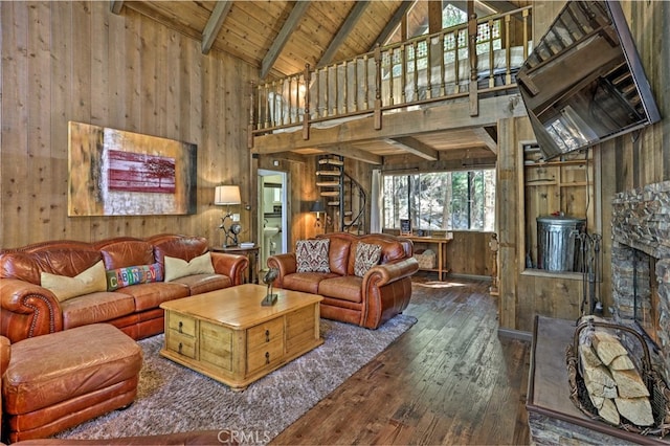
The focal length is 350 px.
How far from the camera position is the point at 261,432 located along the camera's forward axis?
6.41 ft

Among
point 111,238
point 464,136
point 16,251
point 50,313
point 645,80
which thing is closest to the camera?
point 645,80

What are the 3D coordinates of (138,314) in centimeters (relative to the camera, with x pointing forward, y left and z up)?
(331, 187, -87)

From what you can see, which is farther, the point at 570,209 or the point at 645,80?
the point at 570,209

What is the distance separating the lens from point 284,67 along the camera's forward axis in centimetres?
629

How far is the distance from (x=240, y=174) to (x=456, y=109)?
3453 millimetres

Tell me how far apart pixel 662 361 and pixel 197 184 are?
504 cm

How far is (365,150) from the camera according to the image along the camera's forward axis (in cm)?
650

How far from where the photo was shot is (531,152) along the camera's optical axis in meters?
3.54

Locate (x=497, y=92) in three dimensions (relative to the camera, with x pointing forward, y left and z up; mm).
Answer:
(3676, -1721, 1378)

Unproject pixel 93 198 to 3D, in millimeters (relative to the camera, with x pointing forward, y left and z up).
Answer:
(3896, 2704, 276)

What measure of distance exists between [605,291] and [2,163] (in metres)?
5.65

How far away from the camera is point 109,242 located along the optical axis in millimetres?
3873

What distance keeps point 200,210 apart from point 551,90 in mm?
4431

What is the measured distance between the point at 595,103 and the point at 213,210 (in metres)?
4.68

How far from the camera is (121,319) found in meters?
3.18

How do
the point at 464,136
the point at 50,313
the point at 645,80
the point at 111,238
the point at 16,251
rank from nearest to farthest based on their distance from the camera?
the point at 645,80, the point at 50,313, the point at 16,251, the point at 111,238, the point at 464,136

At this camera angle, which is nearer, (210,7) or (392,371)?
(392,371)

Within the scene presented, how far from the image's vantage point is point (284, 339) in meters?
2.82

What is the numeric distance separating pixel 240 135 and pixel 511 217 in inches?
164

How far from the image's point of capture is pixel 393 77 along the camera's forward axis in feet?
14.3

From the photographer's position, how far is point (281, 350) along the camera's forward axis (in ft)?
9.14

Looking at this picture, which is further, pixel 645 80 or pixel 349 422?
pixel 349 422
